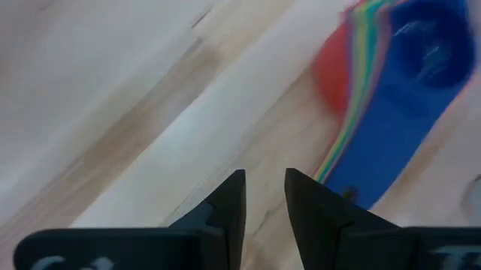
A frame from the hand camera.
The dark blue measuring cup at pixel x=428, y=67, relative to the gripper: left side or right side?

right

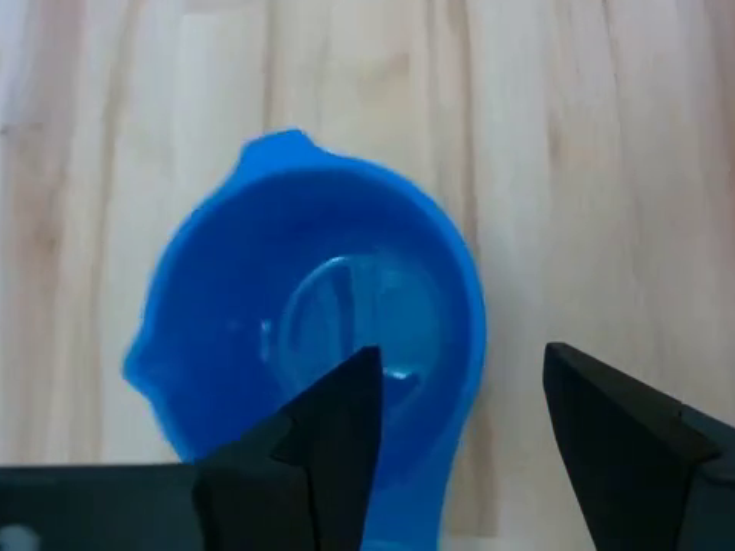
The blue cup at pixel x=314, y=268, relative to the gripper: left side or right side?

left

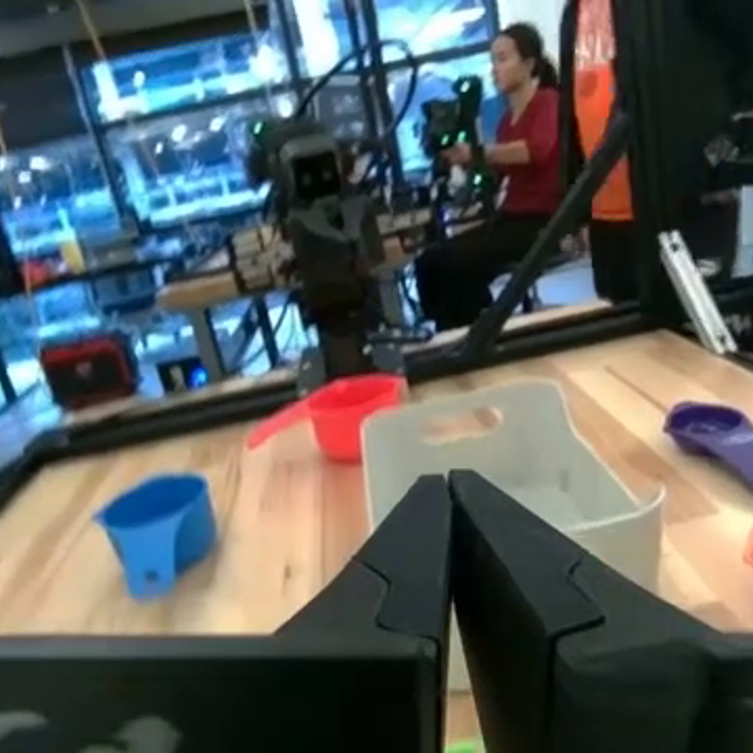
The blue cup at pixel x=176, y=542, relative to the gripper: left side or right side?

left

